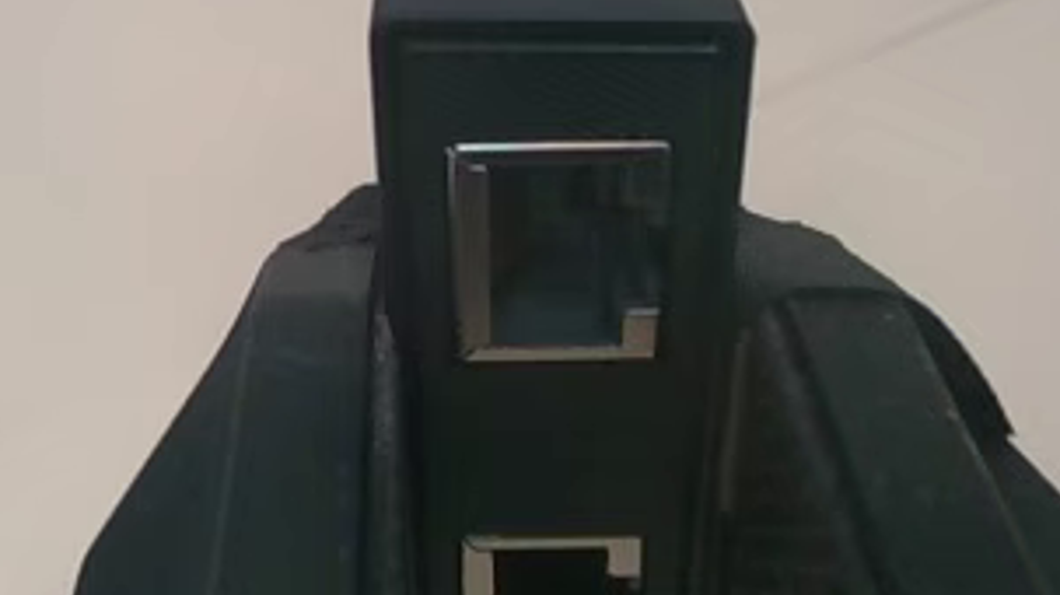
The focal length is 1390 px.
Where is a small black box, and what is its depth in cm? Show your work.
Pixel: (557, 33)
Opposite edges: (386, 259), (729, 259)
Size in the image = 729 - 386 = 343 px
Real size: about 1.8 cm
Distance = focal length * real size / size in the image = 1390 * 1.8 / 343 = 7.3 cm
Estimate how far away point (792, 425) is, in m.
0.068
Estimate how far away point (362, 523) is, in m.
0.062
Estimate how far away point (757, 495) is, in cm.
7.2
